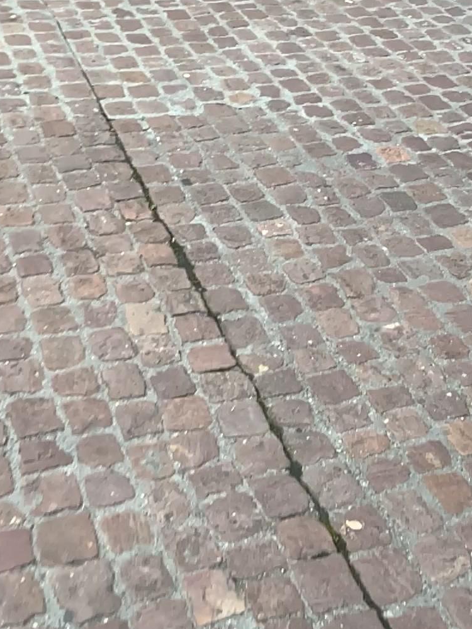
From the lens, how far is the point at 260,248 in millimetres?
2577

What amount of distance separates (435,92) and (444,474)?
1743 millimetres

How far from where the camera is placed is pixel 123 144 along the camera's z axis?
9.64ft

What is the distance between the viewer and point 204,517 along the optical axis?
1.87 meters

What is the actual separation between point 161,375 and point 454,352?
2.20ft

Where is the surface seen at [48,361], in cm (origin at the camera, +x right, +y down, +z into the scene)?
(-40, 10, 216)

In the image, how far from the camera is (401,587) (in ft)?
5.84

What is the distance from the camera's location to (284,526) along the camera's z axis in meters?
1.87

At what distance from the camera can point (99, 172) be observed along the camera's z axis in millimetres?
2794

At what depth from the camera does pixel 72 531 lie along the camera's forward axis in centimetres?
181

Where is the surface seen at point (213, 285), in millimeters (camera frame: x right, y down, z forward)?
(-55, -69, 2431)

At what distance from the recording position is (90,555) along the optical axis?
1780mm

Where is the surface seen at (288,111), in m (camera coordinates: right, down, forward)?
(0.17, -0.65, 3.19)

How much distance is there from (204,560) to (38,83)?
6.27ft

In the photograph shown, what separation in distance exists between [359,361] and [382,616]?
657mm

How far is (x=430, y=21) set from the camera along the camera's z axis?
3.84 meters
